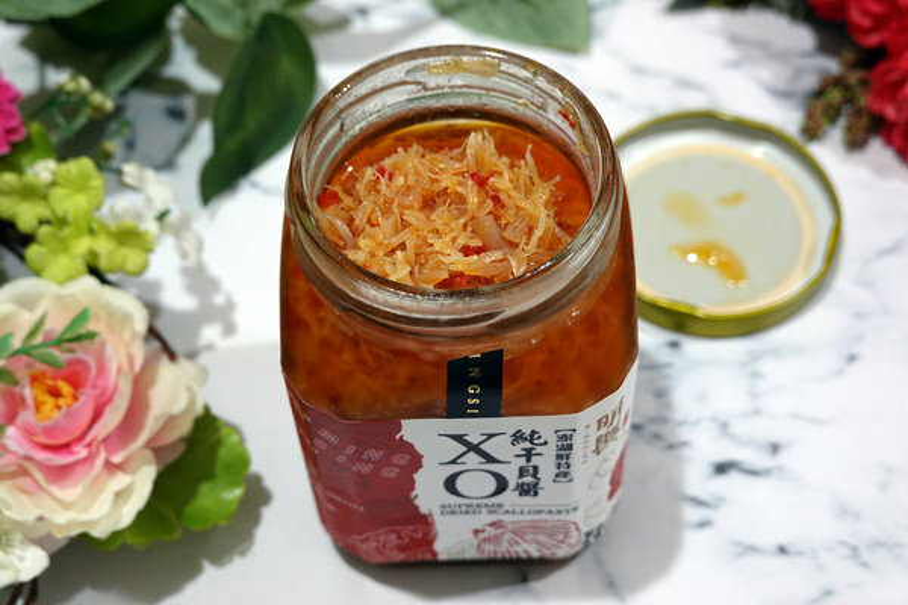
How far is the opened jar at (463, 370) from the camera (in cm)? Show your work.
Opposite edges: (457, 45), (457, 559)
True span ≈ 11.4 cm
Apparent span = 559 - 45 = 514 px
Focal length ≈ 1510 px
Distance = focal length * true span / apparent span = 1510 * 11.4 / 514 = 33.5 cm
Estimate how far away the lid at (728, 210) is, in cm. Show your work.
Opposite edges: (631, 217), (842, 217)
True span ≈ 5.7 cm
Apparent span = 842 - 631 = 211 px
Distance = focal length * true span / apparent span = 1510 * 5.7 / 211 = 40.8 cm
